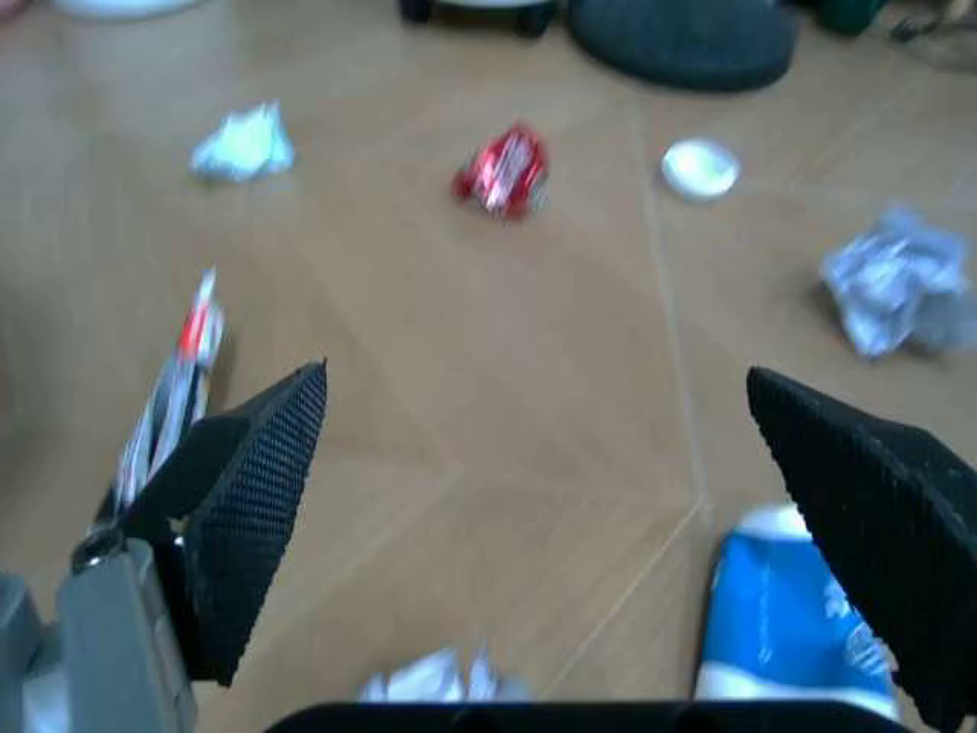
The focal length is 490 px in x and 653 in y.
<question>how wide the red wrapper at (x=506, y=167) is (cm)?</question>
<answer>~8.0 centimetres</answer>
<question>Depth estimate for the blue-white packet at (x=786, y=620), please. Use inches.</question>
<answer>~12.3 inches</answer>
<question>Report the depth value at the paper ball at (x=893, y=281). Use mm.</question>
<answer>~461 millimetres</answer>
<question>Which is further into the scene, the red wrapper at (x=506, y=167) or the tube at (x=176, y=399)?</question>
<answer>the red wrapper</answer>
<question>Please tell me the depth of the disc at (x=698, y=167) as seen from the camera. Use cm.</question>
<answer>~65.3 centimetres</answer>
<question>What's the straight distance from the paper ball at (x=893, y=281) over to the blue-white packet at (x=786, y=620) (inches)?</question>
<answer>~12.0 inches</answer>
